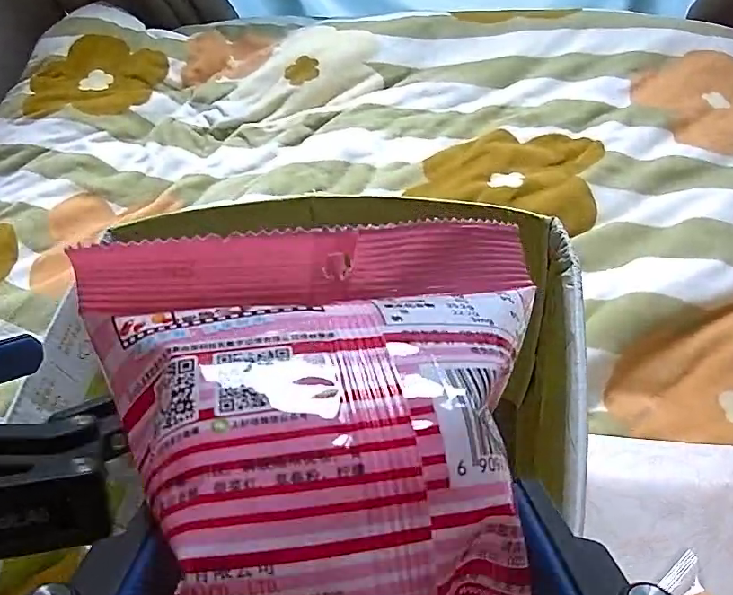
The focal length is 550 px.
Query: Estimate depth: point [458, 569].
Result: 9.8 centimetres
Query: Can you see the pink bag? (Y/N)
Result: Y
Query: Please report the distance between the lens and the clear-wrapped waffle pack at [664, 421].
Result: This photo doesn't show any clear-wrapped waffle pack.
